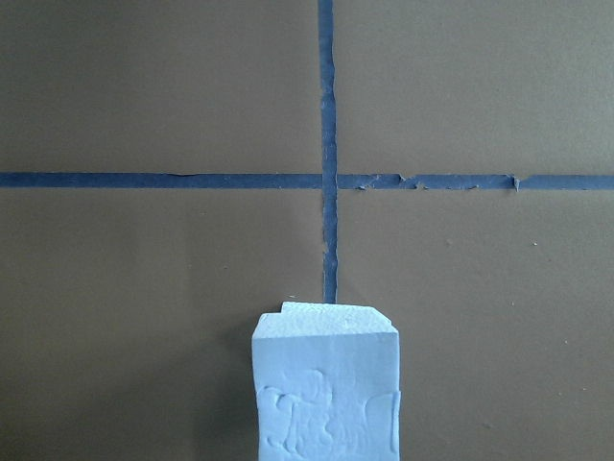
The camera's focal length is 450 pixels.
### Tell me the distance from the viewpoint to pixel (93, 379). Give it in centimetres. Format: JSON
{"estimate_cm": 28.6}

### How far is pixel (521, 204) from me, looking through this camera? Give it in centimetres. Format: JSON
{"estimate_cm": 30.2}

### From this vantage point, how far off is pixel (149, 325)? Give it in centimetres. Format: JSON
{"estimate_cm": 28.8}

### Give me the depth of pixel (303, 101). Give it in centimetres. Format: JSON
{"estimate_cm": 29.6}

### How much distance separates the camera from pixel (10, 152)? Give it in centimetres. Format: JSON
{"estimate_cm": 28.6}

### How long would a straight line from pixel (93, 379) to pixel (303, 101) be? Give it in centimetres. Format: JSON
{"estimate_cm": 22.6}

### the camera and pixel (221, 115) more than 12 centimeters apart? Format: JSON
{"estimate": true}

